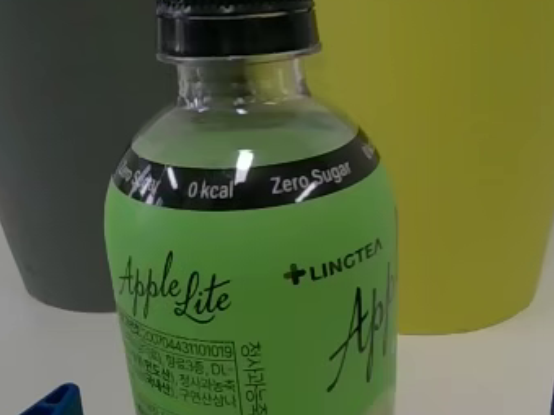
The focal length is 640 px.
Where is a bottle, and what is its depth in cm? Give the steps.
Pixel: (256, 406)
Edges: (121, 329), (396, 329)
Span in pixels = 396 − 121 = 275 px
Physical span ≈ 5.7 cm
Distance from the camera = focal length × physical span / span in pixels = 640 × 5.7 / 275 = 13.3 cm
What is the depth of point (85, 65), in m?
0.33
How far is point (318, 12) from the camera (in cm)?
29.6
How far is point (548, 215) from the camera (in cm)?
37.0
